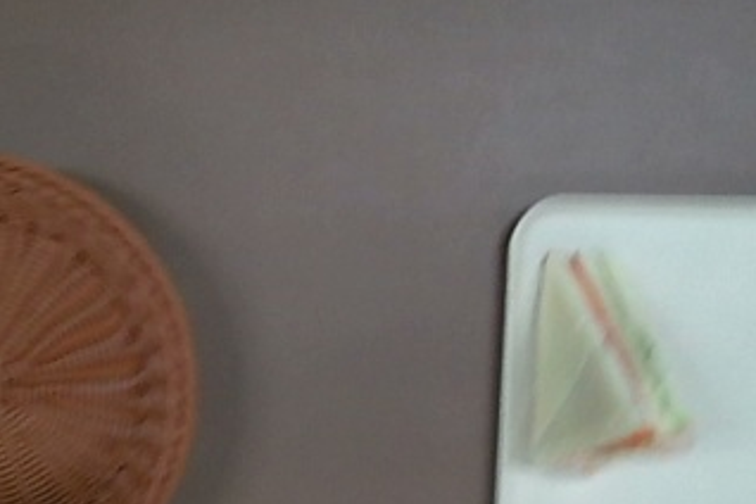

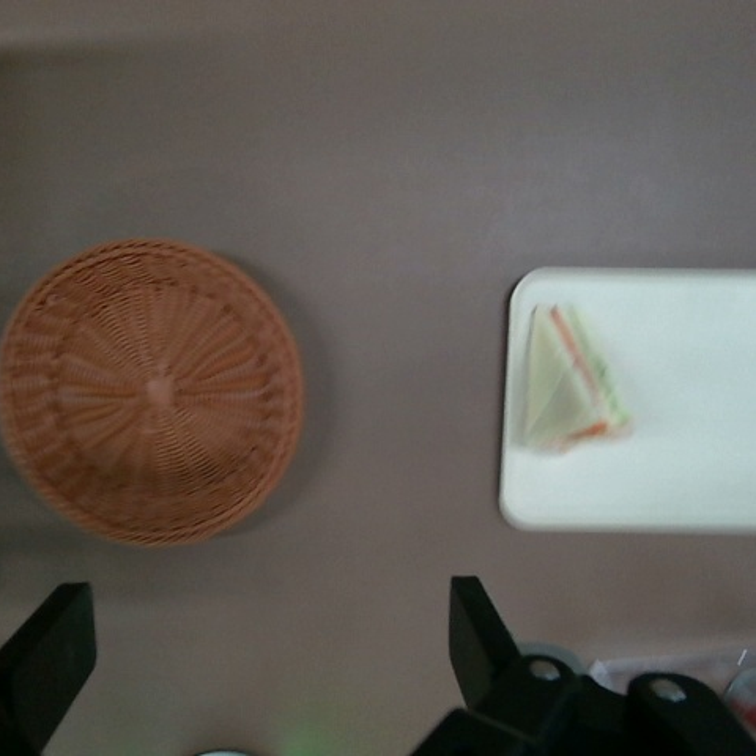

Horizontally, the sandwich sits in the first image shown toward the right.
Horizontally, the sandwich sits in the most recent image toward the right.
